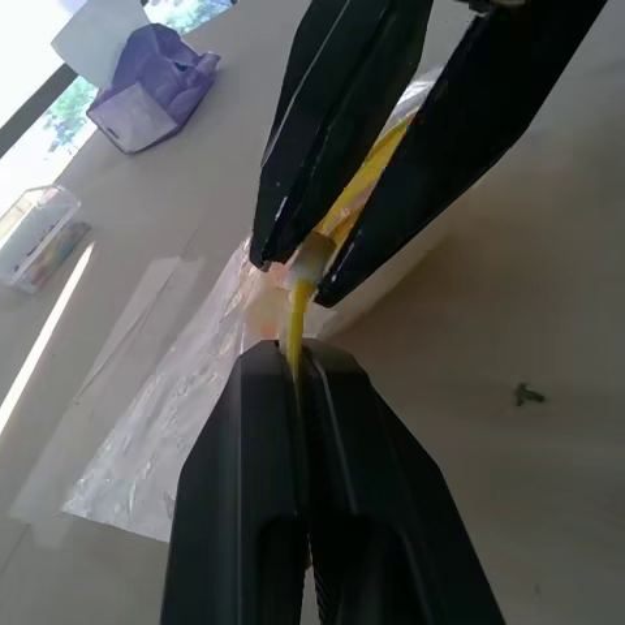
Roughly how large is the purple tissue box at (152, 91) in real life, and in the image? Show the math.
True span ≈ 12.5 cm
Edges: (120, 148), (182, 41)
Apparent span = √((182 - 120)² + (148 - 41)²) = 124 px
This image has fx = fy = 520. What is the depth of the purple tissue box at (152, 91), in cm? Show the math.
Depth = focal length × true span / apparent span = 520 × 12.5 / 124 = 52.4 cm
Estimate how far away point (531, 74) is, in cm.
8.5
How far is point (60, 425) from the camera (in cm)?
30.1
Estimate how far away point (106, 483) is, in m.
0.240
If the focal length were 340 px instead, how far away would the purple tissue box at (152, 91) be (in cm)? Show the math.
Depth = focal length × true span / apparent span = 340 × 12.5 / 124 = 34.3 cm
